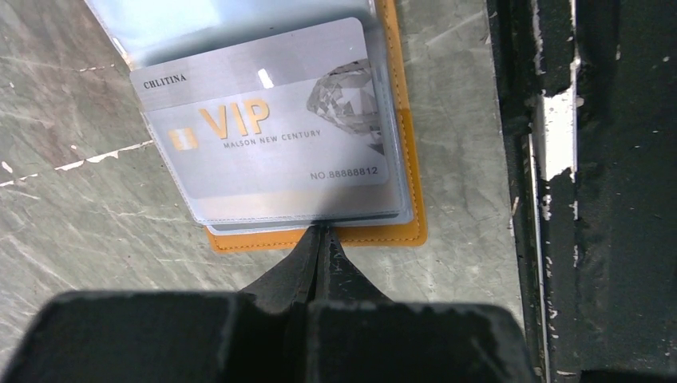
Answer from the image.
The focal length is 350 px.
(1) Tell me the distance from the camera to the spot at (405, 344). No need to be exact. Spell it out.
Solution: Three centimetres.
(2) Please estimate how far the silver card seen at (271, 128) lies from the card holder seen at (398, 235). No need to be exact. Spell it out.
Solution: Seven centimetres.
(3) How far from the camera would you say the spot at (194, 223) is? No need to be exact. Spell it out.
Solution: Eighteen centimetres.
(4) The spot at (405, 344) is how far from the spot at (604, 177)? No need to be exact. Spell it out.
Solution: Twelve centimetres.
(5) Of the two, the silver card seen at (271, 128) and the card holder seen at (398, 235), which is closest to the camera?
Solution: The silver card.
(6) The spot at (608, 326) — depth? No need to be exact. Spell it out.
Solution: Fourteen centimetres.
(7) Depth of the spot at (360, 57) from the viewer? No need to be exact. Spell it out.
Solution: Ten centimetres.
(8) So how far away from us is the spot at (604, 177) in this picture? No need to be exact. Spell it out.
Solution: Eleven centimetres.
